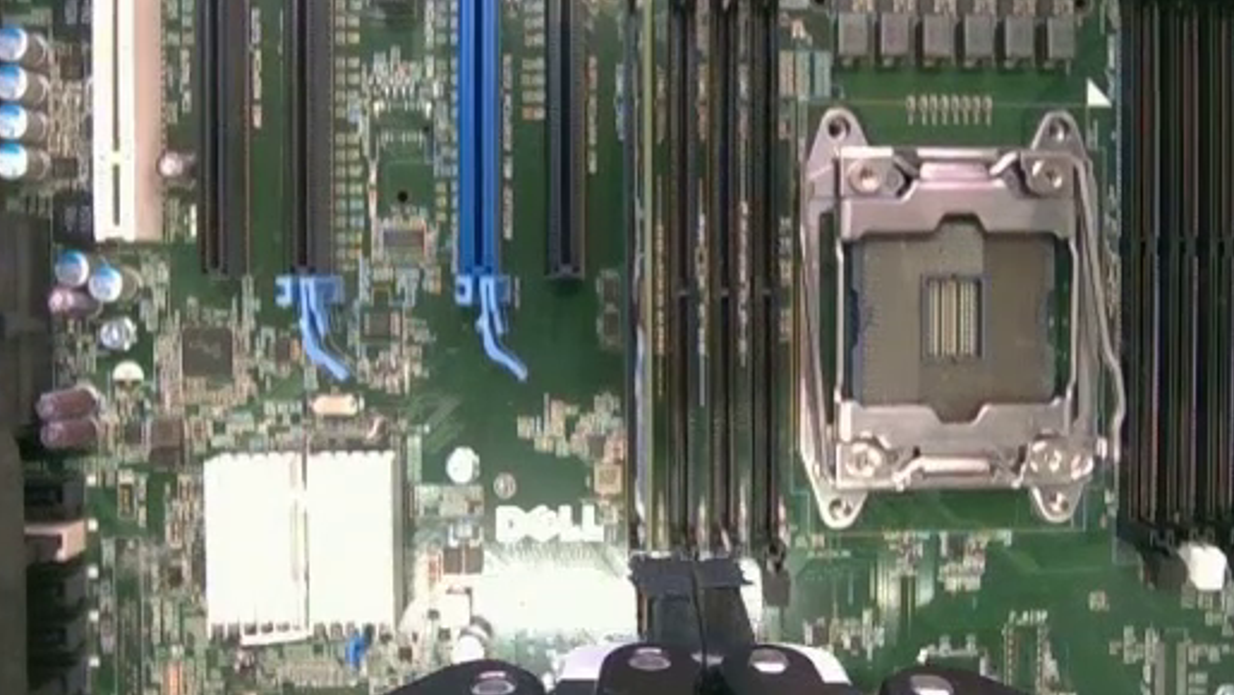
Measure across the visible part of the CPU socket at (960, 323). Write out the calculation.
Actual size ≈ 8.3 cm
Endpoints: (957, 150), (963, 487)
Apparent size = sqrt((963 - 957)^2 + (487 - 150)^2) = 337 px
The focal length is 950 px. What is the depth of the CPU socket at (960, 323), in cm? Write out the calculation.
Distance = focal length * actual size / apparent size = 950 * 8.3 / 337 = 23.4 cm
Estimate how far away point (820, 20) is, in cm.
23.4
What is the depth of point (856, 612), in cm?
23.7
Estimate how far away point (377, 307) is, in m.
0.230
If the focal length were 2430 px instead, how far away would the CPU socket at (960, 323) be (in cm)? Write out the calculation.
Distance = focal length * actual size / apparent size = 2430 * 8.3 / 337 = 59.8 cm
